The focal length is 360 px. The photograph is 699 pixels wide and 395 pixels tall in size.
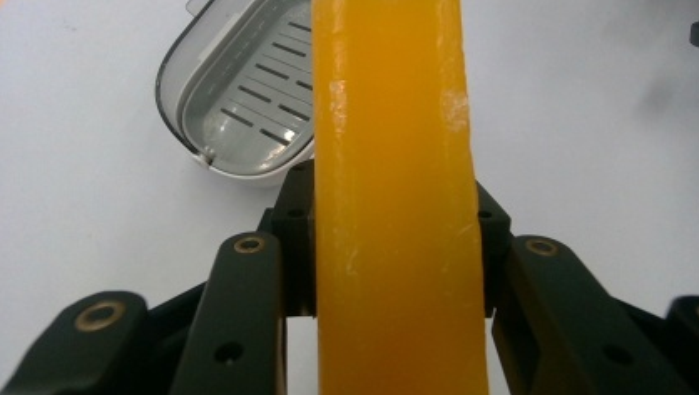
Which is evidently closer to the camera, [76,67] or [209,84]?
[209,84]

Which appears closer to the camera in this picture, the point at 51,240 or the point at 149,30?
the point at 51,240

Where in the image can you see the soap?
(397, 200)

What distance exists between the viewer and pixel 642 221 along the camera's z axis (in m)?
0.213

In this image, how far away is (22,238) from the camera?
0.699ft

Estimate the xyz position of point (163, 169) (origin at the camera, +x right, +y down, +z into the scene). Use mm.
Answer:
(-114, -17, 223)

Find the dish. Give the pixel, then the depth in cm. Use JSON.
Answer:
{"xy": [239, 106], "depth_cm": 19.4}

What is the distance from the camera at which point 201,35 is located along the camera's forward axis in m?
0.185

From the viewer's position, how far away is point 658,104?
229 millimetres

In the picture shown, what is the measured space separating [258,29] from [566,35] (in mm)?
200

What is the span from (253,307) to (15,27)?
30.9 cm

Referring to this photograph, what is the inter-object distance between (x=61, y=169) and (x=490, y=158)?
0.866ft

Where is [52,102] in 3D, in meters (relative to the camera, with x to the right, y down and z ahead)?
(-0.191, -0.061, 0.233)

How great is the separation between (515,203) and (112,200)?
24.2 cm

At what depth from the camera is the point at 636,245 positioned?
0.210m

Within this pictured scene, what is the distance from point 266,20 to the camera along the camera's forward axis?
0.211 meters

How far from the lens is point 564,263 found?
0.071 m

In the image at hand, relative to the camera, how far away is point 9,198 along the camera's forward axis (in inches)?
8.60
